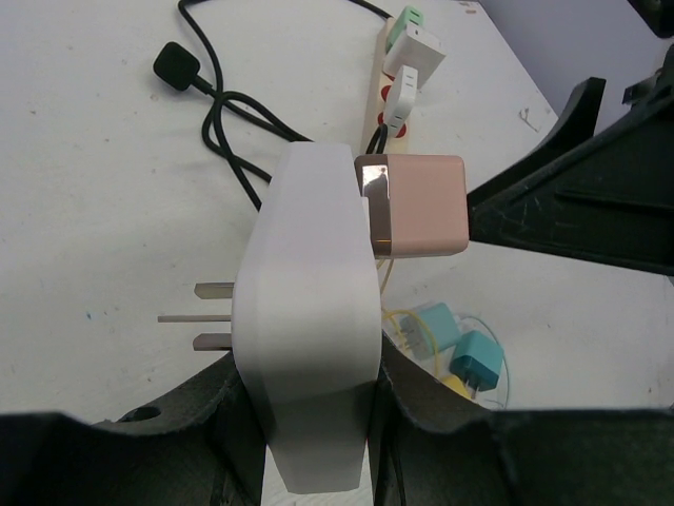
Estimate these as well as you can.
Which is at a greater distance from the camera, point 397,253 or point 93,190?
point 93,190
Say the depth of point 576,342. Answer in inches. Just the number.
19.4
What is the depth value of point 244,61, in inches? Just the number.
17.8
Estimate how far from the lens point 265,232 is. Answer in inches. Just the number.
4.0
Find the depth of point 414,24. Answer in inches. Just the number.
18.3
Point 35,132 is how far from the camera, in inches? Just the number.
13.0
Please compute the straight-line distance between point 397,253 and point 244,61. Answer in inches. Just the number.
15.2
